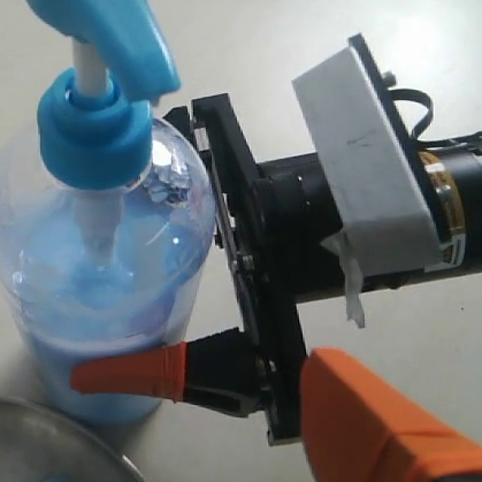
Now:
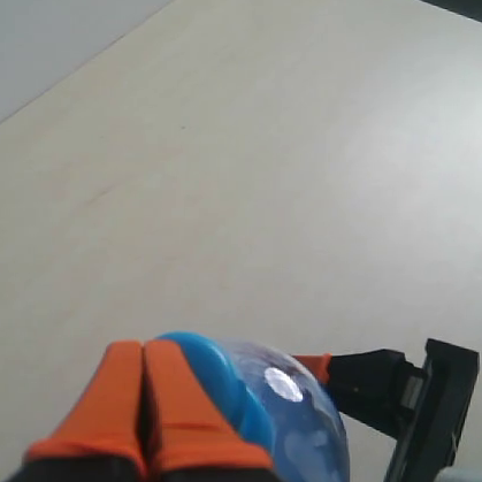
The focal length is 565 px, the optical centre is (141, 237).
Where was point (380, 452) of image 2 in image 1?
hidden
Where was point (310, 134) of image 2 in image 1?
[199, 42]
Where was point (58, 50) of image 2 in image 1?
out of view
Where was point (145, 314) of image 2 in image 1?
hidden
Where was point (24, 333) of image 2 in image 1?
out of view
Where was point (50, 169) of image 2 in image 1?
out of view
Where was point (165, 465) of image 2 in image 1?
on the gripper
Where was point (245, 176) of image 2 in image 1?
hidden
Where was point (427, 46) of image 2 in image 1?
out of view
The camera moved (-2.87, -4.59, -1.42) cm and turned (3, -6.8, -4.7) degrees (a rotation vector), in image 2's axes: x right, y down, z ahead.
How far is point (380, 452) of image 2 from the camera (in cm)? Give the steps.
Match in image 1: hidden, so can't triangulate
Depth ≈ 35.6 cm
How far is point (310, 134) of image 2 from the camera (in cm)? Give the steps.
Match in image 1: (199, 42)
Lens distortion: small
With the camera's turn undone = (199, 42) rotated by (-3, 6.8, 4.7) degrees = (281, 79)
Parallax in y = 79 − 134 = -55 px
Pixels from centre = 79 − 237 = -158 px
Depth = (focal length × move down − pixels from centre × move ahead) ÷ parallax = (565 × (-4.59) − (-158) × (-1.42)) ÷ (-55) = (-2593.35 − 224.36) ÷ (-55) = -2817.71 ÷ (-55) = 51.2 cm
